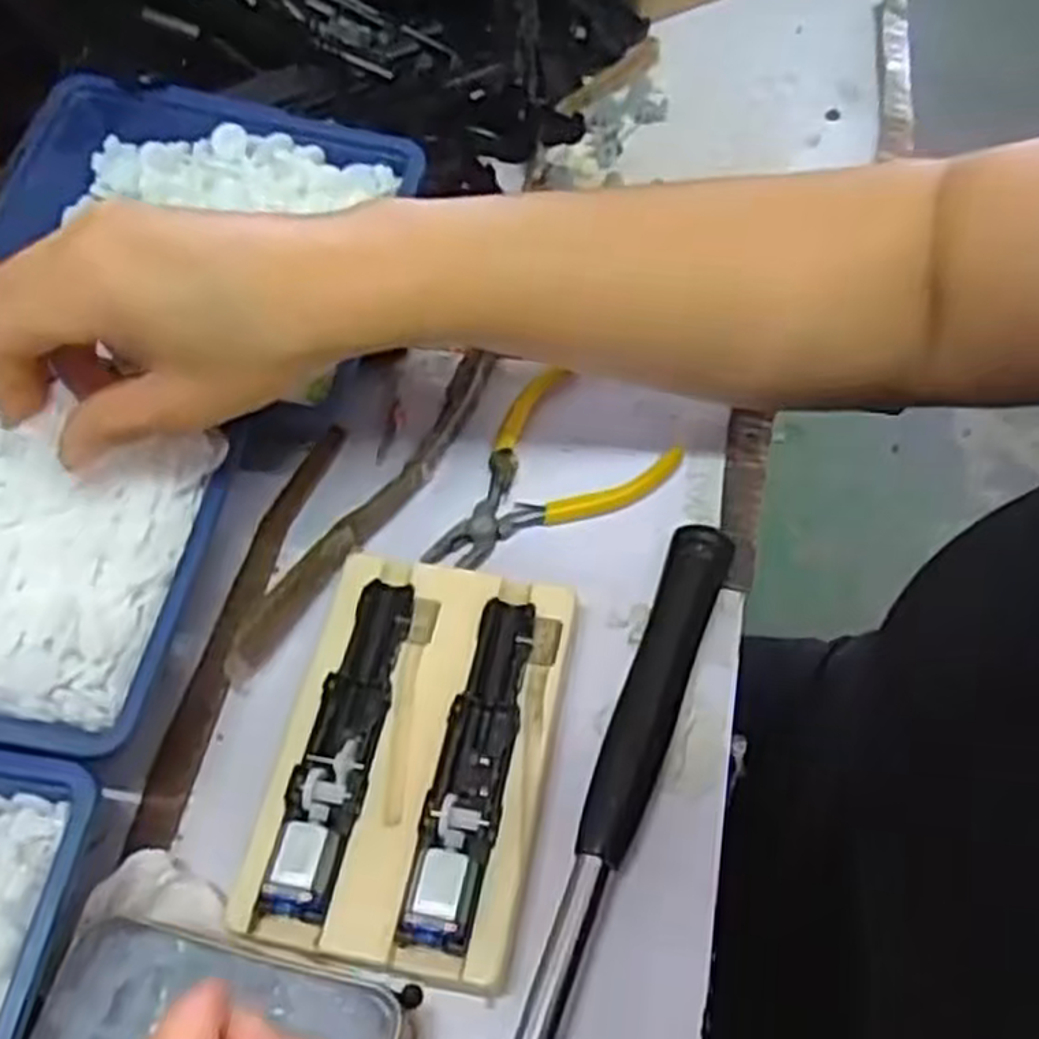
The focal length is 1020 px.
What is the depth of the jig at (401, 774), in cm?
34.5
